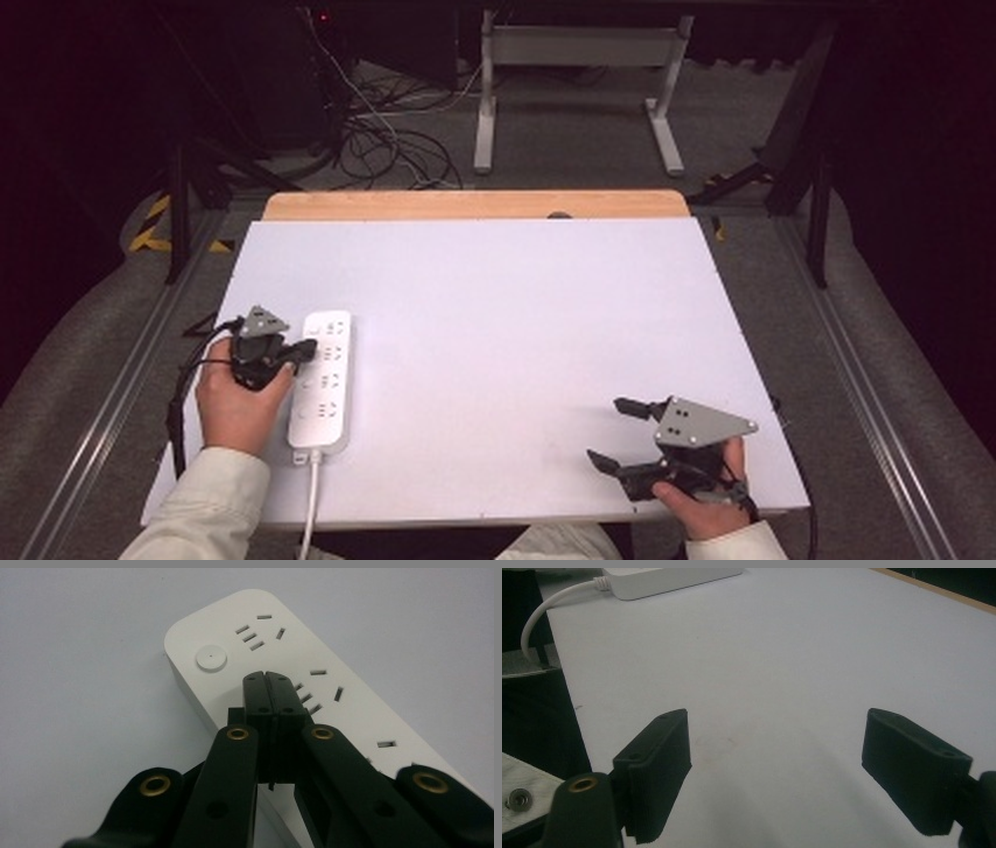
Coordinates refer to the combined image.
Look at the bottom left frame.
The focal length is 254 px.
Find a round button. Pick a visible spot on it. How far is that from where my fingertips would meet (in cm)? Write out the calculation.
Where the fingertips would meet: at (269, 712), depth ~ 11.2 cm
Round button: at (211, 659), depth ~ 11.7 cm
Ahead = object depth - fingertip depth = 11.7 - 11.2 = 0.5 cm
Right of the fingertips ~ -2.6 cm
Down from the fingertips ~ -2.4 cm
Straight-line distance = sqrt(ahead**2 + right**2 + down**2) = sqrt(0.5**2 + (-2.6)**2 + (-2.4)**2) = 3.6 cm
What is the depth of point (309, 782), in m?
0.072
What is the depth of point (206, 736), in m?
0.136
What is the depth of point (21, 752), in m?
0.131
